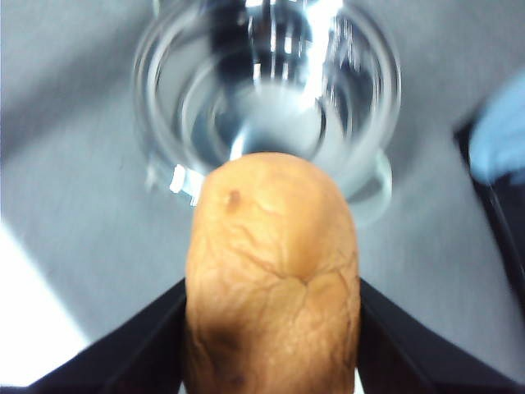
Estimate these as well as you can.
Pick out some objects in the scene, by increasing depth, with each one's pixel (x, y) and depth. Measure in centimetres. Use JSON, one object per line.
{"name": "light blue object", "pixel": [497, 141], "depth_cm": 40.2}
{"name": "clear glass bowl", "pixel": [216, 82], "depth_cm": 41.4}
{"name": "black tray", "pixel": [503, 202], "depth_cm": 42.2}

